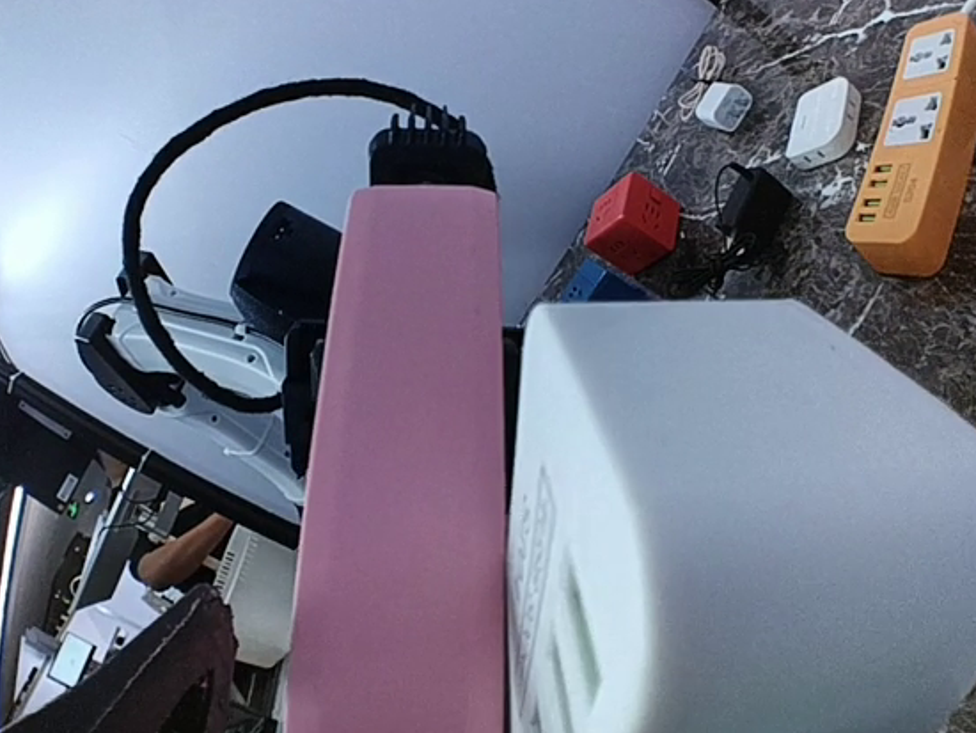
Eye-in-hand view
**Question:** The orange power strip stays put; to reach it, must the white adapter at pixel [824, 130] move farther from the camera or closer to it?
**Answer:** Closer.

**Question:** I need the red block at pixel [634, 222] at the orange power strip. Do I move it left or right in the picture?
**Answer:** Right.

**Question:** The red block at pixel [634, 222] is where the white adapter has to end up. Which way does it move, left or right?
**Answer:** Left.

